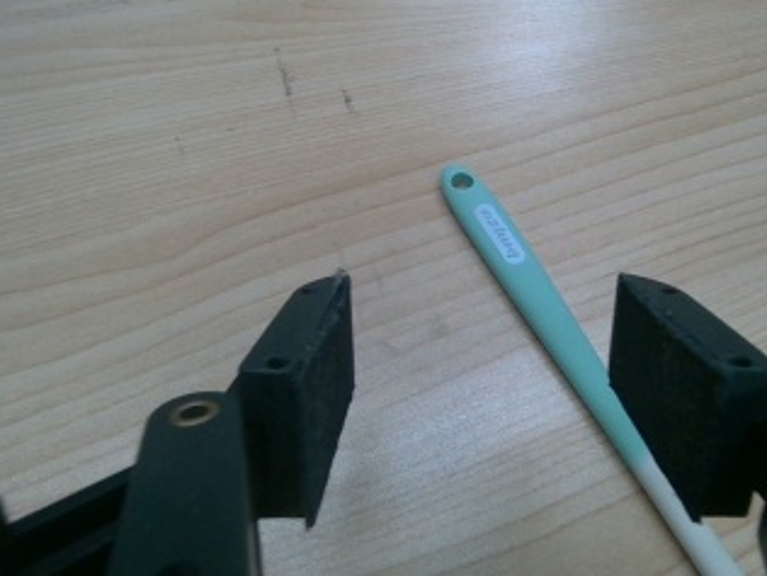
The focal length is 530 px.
Q: how wide the teal handle is?
A: 1.3cm.
Q: How long does the teal handle measure from end to end?
A: 10.8cm.
